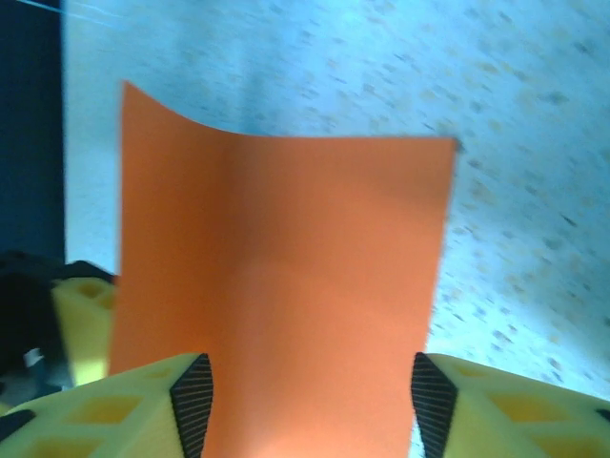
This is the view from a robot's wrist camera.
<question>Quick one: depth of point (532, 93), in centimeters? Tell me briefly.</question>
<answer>Estimated at 10.3 cm.</answer>
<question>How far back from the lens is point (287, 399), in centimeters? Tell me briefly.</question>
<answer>18.3 cm or so.</answer>
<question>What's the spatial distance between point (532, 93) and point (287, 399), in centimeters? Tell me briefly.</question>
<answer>Estimated: 16.2 cm.</answer>
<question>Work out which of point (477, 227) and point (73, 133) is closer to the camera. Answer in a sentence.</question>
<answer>Point (477, 227) sits closer.</answer>
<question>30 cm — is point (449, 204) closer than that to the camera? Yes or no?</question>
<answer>yes</answer>
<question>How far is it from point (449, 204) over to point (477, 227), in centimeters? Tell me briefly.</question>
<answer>~1.2 cm</answer>
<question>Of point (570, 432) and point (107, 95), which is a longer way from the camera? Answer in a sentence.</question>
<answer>Point (107, 95) is the more distant one.</answer>
